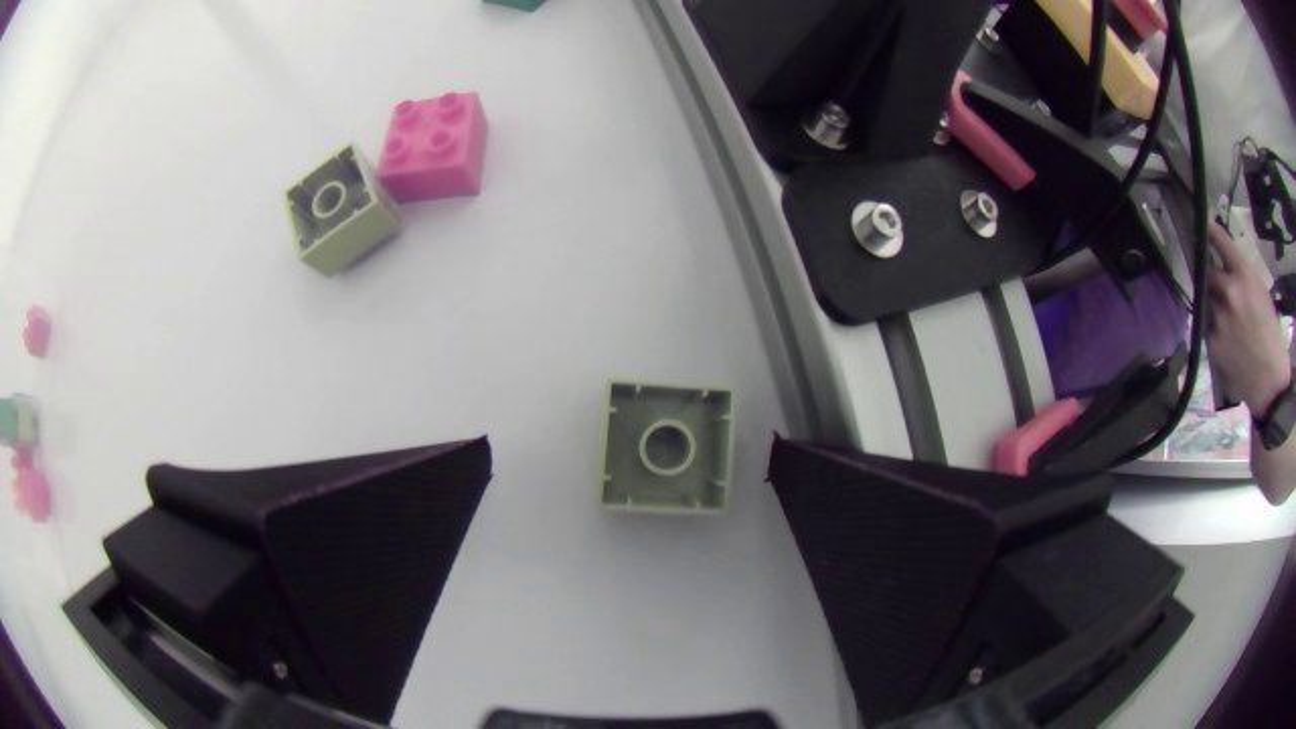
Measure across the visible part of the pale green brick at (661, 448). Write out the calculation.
Actual size: about 3.2 cm
Endpoints: (603, 444), (732, 453)
Size in pixels = sqrt((732 - 603)^2 + (453 - 444)^2) = 129 px
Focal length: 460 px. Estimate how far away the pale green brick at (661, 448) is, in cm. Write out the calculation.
Depth = focal length * actual size / size in pixels = 460 * 3.2 / 129 = 11.4 cm
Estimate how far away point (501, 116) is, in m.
0.153
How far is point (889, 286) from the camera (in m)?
0.092
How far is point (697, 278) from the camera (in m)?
0.139
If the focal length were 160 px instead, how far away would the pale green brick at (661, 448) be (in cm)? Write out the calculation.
Depth = focal length * actual size / size in pixels = 160 * 3.2 / 129 = 4.0 cm
